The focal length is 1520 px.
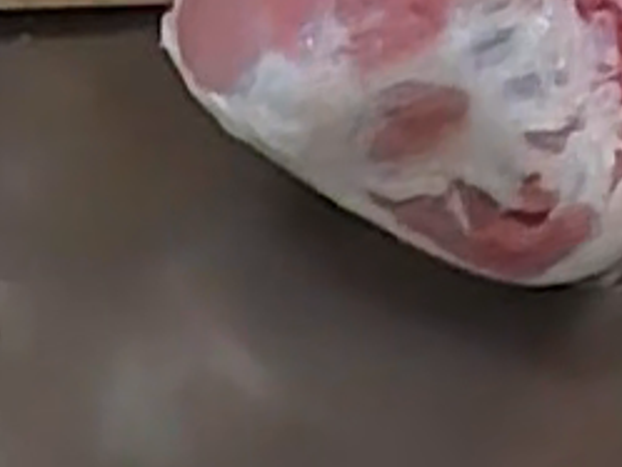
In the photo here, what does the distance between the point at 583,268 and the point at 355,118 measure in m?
0.159

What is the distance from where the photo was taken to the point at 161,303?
3.923 ft

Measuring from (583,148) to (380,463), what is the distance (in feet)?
1.429

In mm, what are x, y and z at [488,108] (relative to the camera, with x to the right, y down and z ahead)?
(98, -69, 838)

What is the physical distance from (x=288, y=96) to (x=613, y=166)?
18.7 cm

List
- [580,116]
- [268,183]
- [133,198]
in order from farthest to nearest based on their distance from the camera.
[133,198] > [268,183] > [580,116]

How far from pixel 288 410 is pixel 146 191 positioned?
0.682 ft

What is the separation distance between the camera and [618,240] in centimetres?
86.7

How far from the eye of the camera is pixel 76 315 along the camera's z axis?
1228 mm

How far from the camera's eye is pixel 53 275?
3.954ft

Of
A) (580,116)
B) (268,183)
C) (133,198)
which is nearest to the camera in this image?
(580,116)

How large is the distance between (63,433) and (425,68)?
2.309 feet

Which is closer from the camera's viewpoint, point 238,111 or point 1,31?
point 238,111

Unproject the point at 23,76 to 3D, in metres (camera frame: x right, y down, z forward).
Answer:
(-0.207, -0.114, 1.123)

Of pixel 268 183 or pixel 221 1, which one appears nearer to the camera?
pixel 221 1

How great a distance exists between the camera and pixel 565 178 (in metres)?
0.814

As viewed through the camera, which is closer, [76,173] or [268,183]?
[268,183]

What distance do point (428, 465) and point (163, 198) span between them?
28.5cm

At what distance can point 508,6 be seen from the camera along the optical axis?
83.4 centimetres

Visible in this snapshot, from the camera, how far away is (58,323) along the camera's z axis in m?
1.234

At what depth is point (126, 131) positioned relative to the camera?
3.765 feet

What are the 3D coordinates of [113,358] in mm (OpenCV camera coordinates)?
(-160, 102, 1252)

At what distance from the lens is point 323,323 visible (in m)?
1.111
